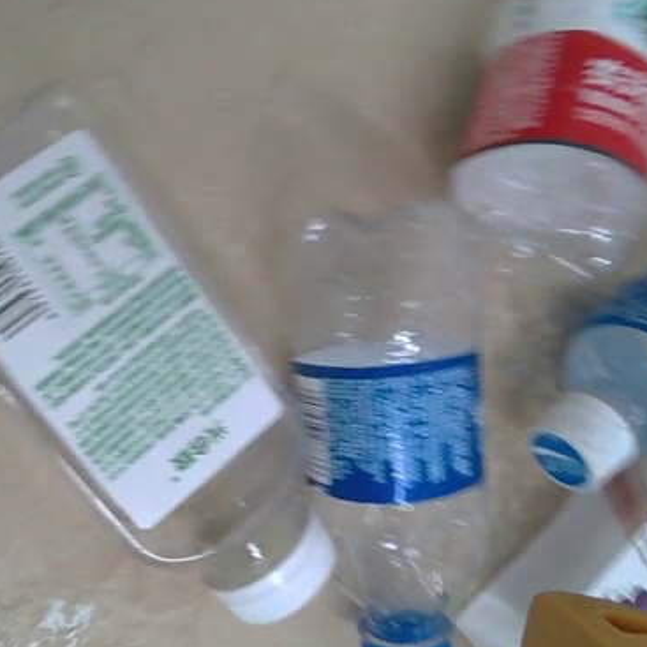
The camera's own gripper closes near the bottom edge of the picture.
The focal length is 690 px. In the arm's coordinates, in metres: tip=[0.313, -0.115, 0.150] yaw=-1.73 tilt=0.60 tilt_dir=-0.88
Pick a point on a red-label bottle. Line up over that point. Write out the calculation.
Red-label bottle: pixel (572, 94)
Where the gripper would land: (96, 504)
Gap right in the image ≈ 0.137 m
Gap up in the image ≈ 0.119 m
Image right, in the arm's axes = (cos(yaw), sin(yaw)) = (cos(-1.73), sin(-1.73)) = (-0.159, -0.987)
Image up, in the arm's axes = (-sin(yaw), cos(yaw)) = (0.987, -0.159)
Move = gap right × image right + gap up × image up = 0.137 × (-0.159, -0.987) + 0.119 × (0.987, -0.159) = (0.096, -0.154) m
Target = tip + move = (0.313, -0.115) + (0.096, -0.154) = (0.409, -0.269) m
Distance to move = √(0.096² + (-0.154)²) = 0.181 m
Already lined up (within 0.02 m)? 0.181 ≥ 0.02, so no
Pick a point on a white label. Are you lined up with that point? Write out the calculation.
White label: pixel (106, 351)
Where the gripper would land: (96, 504)
Gap right in the image ≈ 0.002 m
Gap up in the image ≈ 0.040 m
Image right, in the arm's axes = (cos(yaw), sin(yaw)) = (cos(-1.73), sin(-1.73)) = (-0.159, -0.987)
Image up, in the arm's axes = (-sin(yaw), cos(yaw)) = (0.987, -0.159)
Move = gap right × image right + gap up × image up = 0.002 × (-0.159, -0.987) + 0.040 × (0.987, -0.159) = (0.039, -0.008) m
Target = tip + move = (0.313, -0.115) + (0.039, -0.008) = (0.352, -0.123) m
Distance to move = √(0.039² + (-0.008)²) = 0.040 m
Lined up (within 0.02 m)? 0.040 ≥ 0.02, so no
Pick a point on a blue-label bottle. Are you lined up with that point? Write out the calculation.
Blue-label bottle: pixel (386, 420)
Where the gripper would land: (96, 504)
Gap right in the image ≈ 0.079 m
Gap up in the image ≈ 0.022 m
Image right, in the arm's axes = (cos(yaw), sin(yaw)) = (cos(-1.73), sin(-1.73)) = (-0.159, -0.987)
Image up, in the arm's axes = (-sin(yaw), cos(yaw)) = (0.987, -0.159)
Move = gap right × image right + gap up × image up = 0.079 × (-0.159, -0.987) + 0.022 × (0.987, -0.159) = (0.009, -0.081) m
Target = tip + move = (0.313, -0.115) + (0.009, -0.081) = (0.322, -0.196) m
Distance to move = √(0.009² + (-0.081)²) = 0.081 m
Lined up (within 0.02 m)? 0.081 ≥ 0.02, so no
